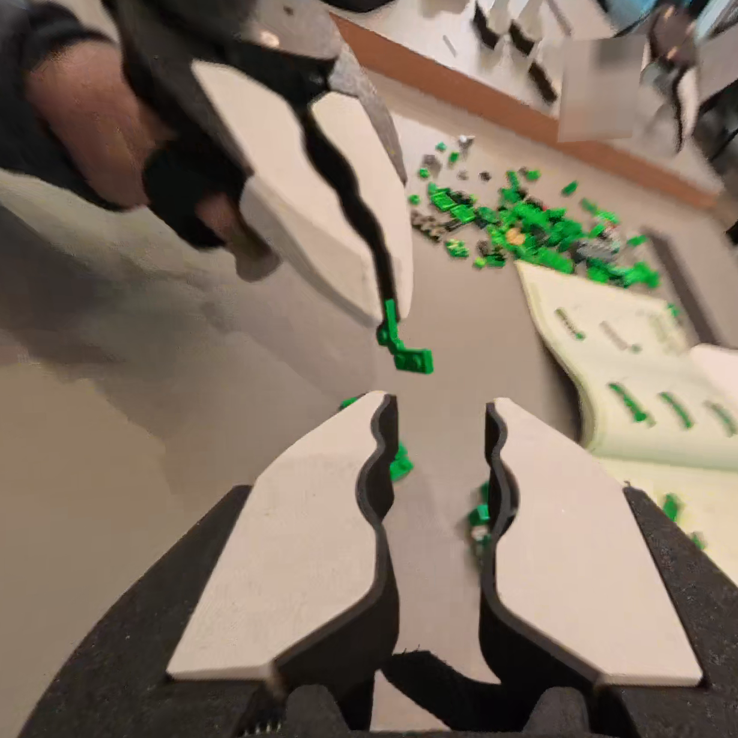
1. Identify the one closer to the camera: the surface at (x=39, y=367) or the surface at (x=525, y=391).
Going with the surface at (x=39, y=367).
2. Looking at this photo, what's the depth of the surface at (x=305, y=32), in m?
The surface at (x=305, y=32) sits about 0.201 m away.
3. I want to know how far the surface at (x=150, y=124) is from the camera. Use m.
I'd say 0.190 m.
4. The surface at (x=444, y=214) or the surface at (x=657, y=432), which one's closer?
Closer: the surface at (x=657, y=432)
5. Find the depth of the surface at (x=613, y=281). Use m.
Roughly 0.458 m from the viewpoint.
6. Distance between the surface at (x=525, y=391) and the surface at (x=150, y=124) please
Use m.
I'd say 0.246 m.
